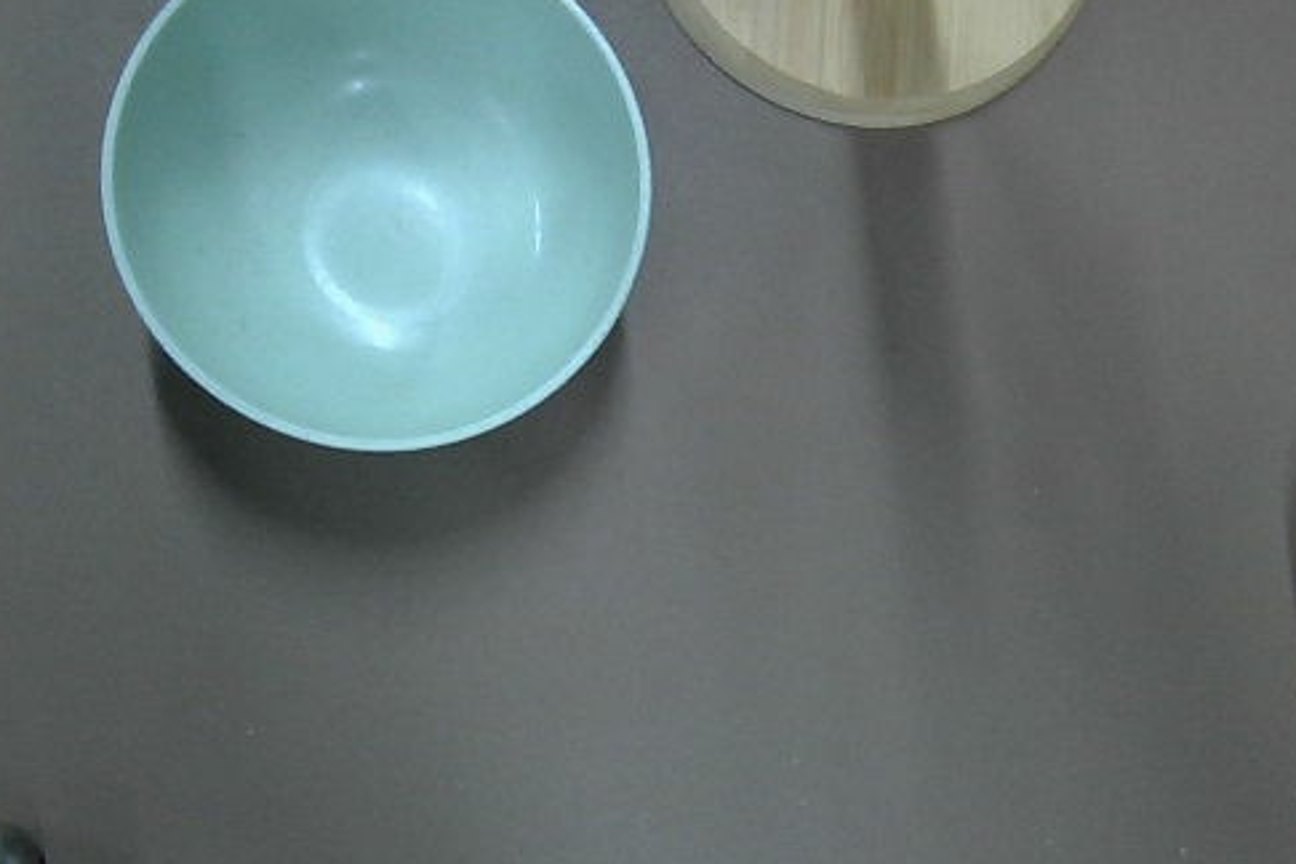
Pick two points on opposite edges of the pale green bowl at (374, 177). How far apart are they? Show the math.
Real size ≈ 13.3 cm
Opposite edges: (102, 182), (649, 182)
Size in the image = 649 − 102 = 547 px
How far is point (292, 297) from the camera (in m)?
0.343
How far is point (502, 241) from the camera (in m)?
0.348
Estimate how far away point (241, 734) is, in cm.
35.0
